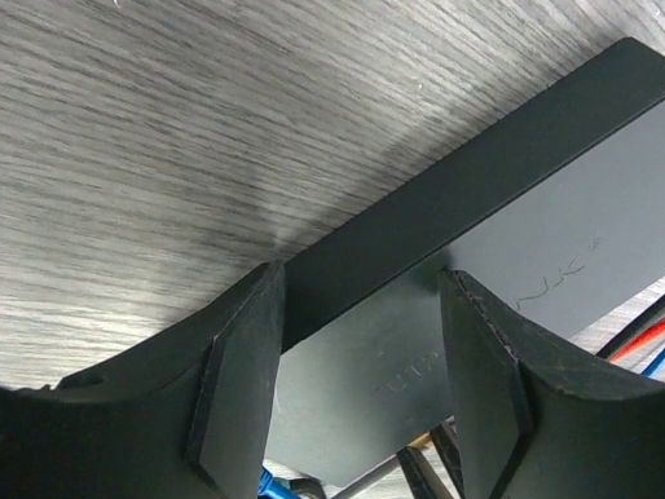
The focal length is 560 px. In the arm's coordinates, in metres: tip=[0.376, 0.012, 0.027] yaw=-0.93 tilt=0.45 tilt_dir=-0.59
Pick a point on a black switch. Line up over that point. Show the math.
Black switch: pixel (560, 204)
Where the gripper would land: (359, 274)
Error right in the image ≈ 0.053 m
Error up in the image ≈ 0.014 m
Image right, in the arm's axes = (cos(yaw), sin(yaw)) = (cos(-0.93), sin(-0.93)) = (0.598, -0.802)
Image up, in the arm's axes = (-sin(yaw), cos(yaw)) = (0.802, 0.598)
Move = error right * image right + error up * image up = 0.053 * (0.598, -0.802) + 0.014 * (0.802, 0.598) = (0.043, -0.034) m
Goal = tip + move = (0.376, 0.012) + (0.043, -0.034) = (0.419, -0.022) m
Length of the move = sqrt(0.043^2 + (-0.034)^2) = 0.055 m
Lined up before moving (within 0.02 m)? 0.055 >= 0.02, so no
